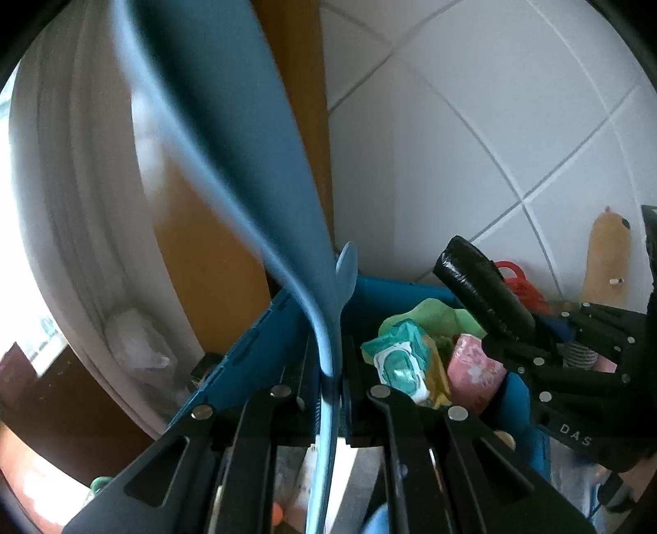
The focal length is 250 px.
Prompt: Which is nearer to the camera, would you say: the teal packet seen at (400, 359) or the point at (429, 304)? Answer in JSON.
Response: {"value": "teal packet seen at (400, 359)"}

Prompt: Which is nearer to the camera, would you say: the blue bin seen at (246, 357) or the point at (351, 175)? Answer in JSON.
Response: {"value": "blue bin seen at (246, 357)"}

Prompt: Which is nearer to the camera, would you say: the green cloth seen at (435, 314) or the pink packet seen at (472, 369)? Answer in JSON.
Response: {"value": "pink packet"}

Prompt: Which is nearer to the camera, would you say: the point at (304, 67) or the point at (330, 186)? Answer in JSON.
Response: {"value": "point at (304, 67)"}

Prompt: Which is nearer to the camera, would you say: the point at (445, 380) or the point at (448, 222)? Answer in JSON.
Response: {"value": "point at (445, 380)"}

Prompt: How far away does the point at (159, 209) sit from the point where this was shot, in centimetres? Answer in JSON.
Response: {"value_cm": 45.5}

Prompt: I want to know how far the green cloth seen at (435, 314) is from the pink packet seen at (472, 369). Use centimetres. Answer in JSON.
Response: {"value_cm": 11.2}

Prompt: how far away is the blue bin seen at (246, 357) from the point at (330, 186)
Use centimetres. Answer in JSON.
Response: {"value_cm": 35.4}

